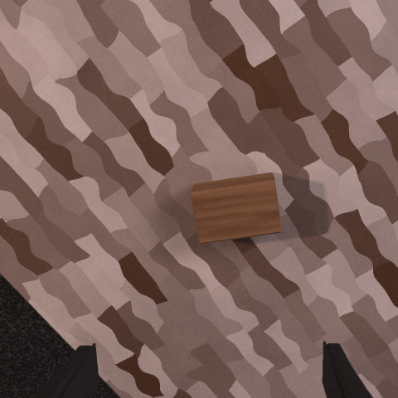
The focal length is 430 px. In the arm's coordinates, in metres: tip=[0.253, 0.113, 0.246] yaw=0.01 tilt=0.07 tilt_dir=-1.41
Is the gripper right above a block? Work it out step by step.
Block: pixel (236, 208)
Going straight down, the gripper lands at: (225, 198)
Gap right in the picture ~ 0.007 m
Gap up in the picture ~ -0.007 m
Picture right, in the arm's axes = (cos(yaw), sin(yaw)) = (cos(0.01), sin(0.01)) = (1.000, 0.010)
Picture up, in the arm's axes = (-sin(yaw), cos(yaw)) = (-0.010, 1.000)
Move = gap right * picture right + gap up * picture up = 0.007 * (1.000, 0.010) + (-0.007) * (-0.010, 1.000) = (0.007, -0.007) m
Target = tip + move = (0.253, 0.113) + (0.007, -0.007) = (0.260, 0.106) m
Length of the move = sqrt(0.007**2 + (-0.007)**2) = 0.010 m
Lined up (within 0.02 m)? 0.010 < 0.02, so yes
